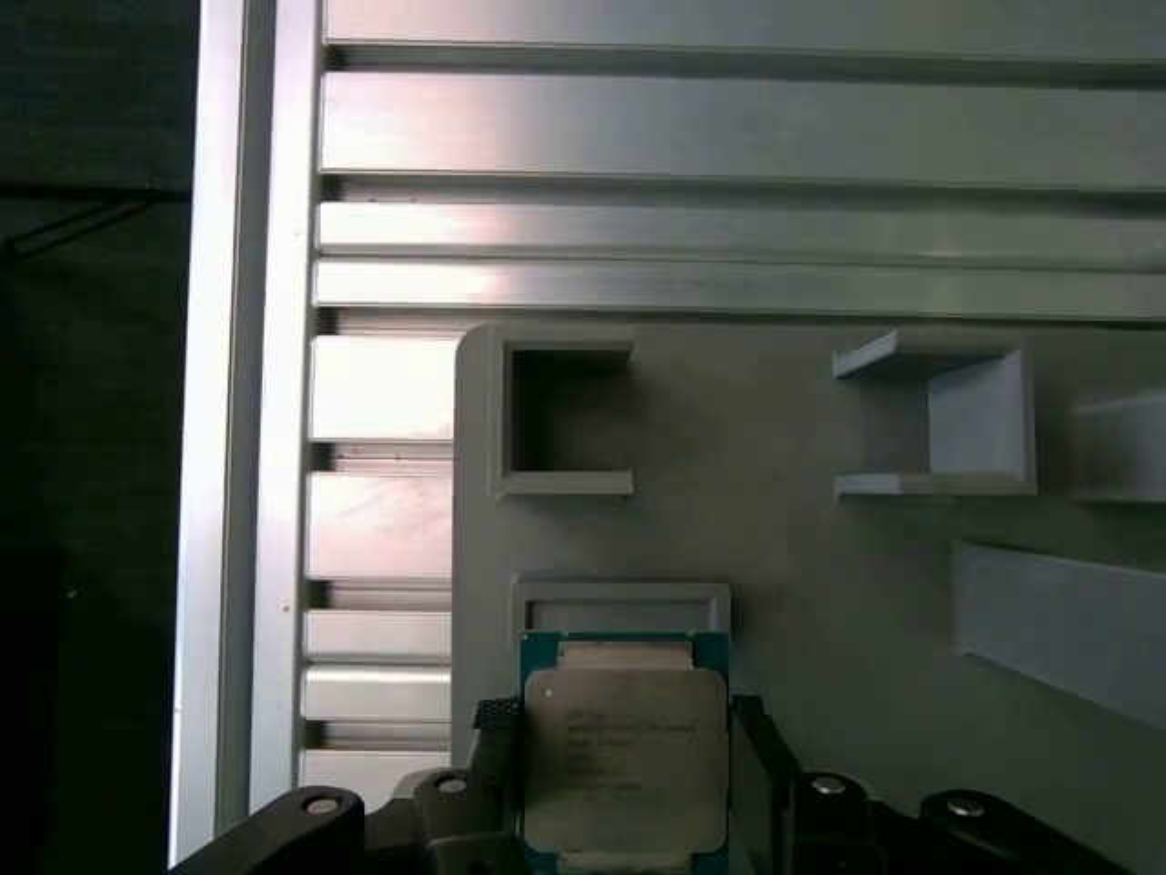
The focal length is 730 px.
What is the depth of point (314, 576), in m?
0.21
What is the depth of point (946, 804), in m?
0.11
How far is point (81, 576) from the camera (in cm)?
104.1
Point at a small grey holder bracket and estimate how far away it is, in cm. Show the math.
Position in the image: (973, 381)
Edges: (934, 334), (934, 494)
Apparent span = 494 - 334 = 160 px
Real span ~ 3.8 cm
Depth = focal length * real span / apparent span = 730 * 3.8 / 160 = 17.3 cm
